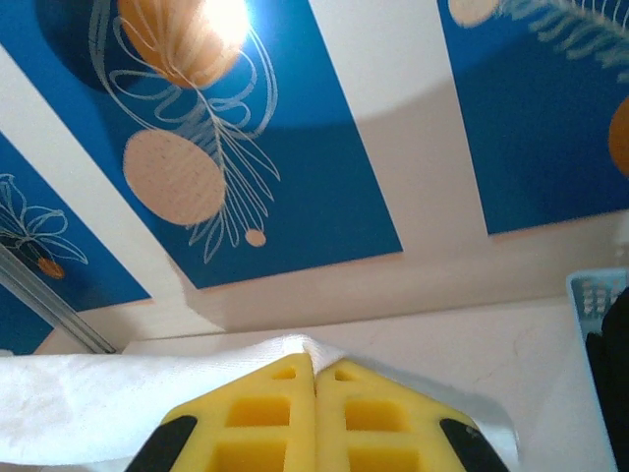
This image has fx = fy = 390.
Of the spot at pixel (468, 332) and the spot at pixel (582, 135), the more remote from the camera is the spot at pixel (468, 332).
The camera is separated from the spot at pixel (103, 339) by 96.2 centimeters.
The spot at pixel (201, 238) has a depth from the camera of 66.9 centimeters.
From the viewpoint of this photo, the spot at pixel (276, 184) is 56.6 centimeters away.
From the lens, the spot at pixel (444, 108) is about 45.1 centimeters away.
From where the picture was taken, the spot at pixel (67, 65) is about 51.3 centimeters away.
